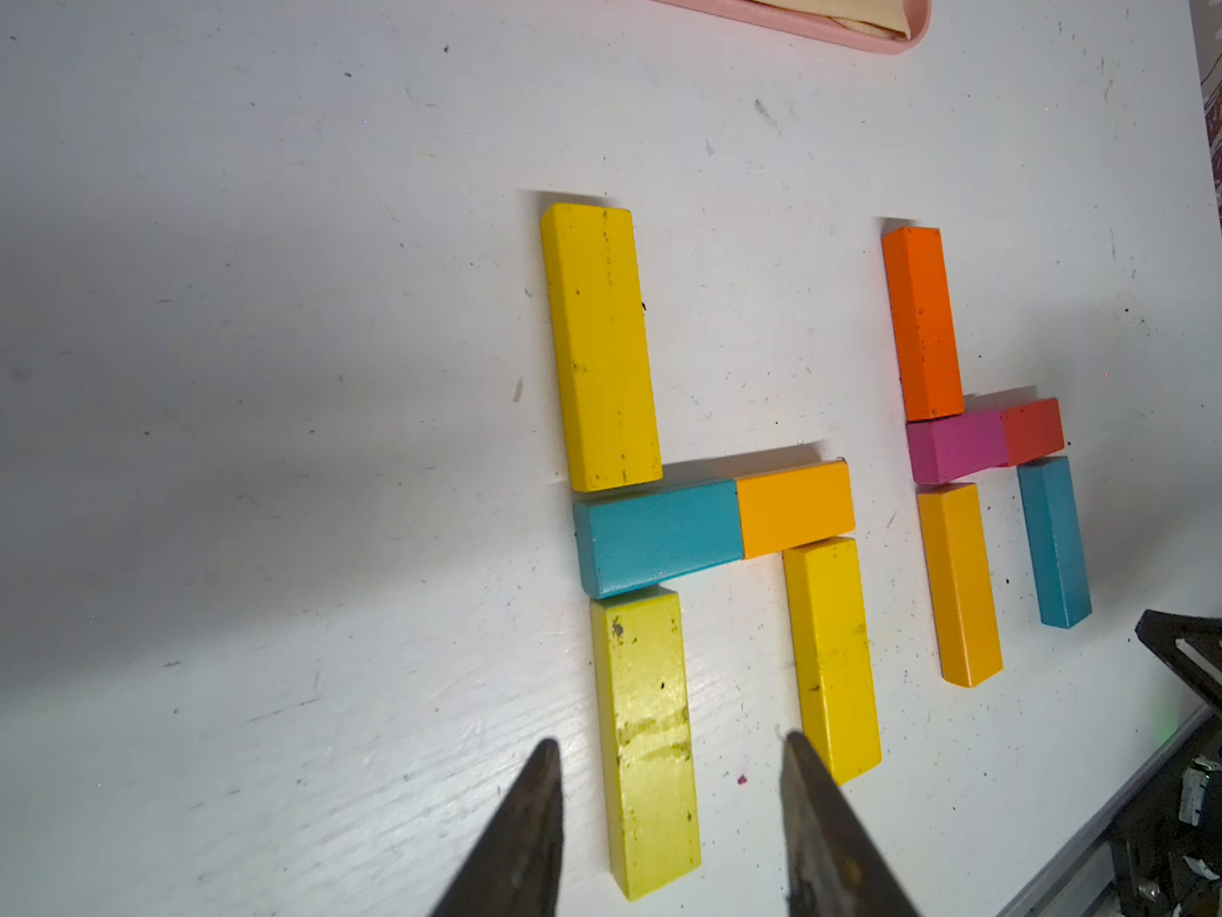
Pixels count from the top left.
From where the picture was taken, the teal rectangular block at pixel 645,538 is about 0.191 m away.
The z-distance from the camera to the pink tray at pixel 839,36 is 0.264 m.
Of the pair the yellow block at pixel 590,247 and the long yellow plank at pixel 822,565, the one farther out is the long yellow plank.
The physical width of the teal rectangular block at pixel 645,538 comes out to 0.028 m.
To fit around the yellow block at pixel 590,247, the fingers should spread 0.031 m.
